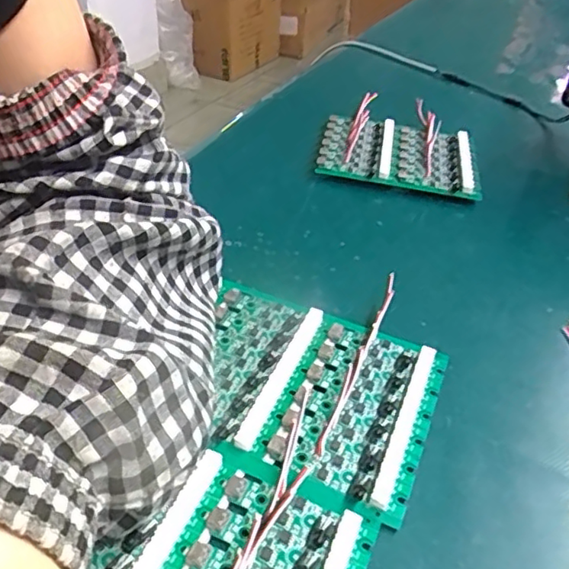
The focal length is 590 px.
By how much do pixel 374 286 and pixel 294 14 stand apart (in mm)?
2546

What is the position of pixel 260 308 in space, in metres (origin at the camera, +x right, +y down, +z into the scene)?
(-0.014, 0.014, 0.335)

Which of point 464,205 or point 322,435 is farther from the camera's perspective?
point 464,205

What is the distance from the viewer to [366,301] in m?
0.35

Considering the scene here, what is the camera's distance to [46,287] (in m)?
0.21

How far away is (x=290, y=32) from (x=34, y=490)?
282.1 centimetres

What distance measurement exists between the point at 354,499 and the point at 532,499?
7.9 centimetres

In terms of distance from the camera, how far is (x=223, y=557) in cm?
22.7

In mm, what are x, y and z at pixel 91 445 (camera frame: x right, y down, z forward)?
(-61, 51, 186)

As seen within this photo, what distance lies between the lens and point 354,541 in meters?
0.24

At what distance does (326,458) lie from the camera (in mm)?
263

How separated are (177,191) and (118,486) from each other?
15.4 cm

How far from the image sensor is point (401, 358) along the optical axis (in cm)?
31.0

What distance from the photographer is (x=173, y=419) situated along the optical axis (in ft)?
0.70

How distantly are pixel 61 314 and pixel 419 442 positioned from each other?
16.8 cm

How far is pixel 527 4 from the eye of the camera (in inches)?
45.16

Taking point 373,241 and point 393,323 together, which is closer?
point 393,323

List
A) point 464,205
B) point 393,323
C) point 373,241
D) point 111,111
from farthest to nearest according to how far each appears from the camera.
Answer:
point 464,205, point 373,241, point 393,323, point 111,111

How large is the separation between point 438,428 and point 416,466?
27 millimetres

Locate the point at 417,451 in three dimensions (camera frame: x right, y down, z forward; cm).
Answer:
(6.0, 7.6, 27.1)

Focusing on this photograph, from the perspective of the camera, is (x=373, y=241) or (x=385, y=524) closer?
(x=385, y=524)

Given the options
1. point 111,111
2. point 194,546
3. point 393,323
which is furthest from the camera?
point 393,323

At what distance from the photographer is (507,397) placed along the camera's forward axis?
0.30 m
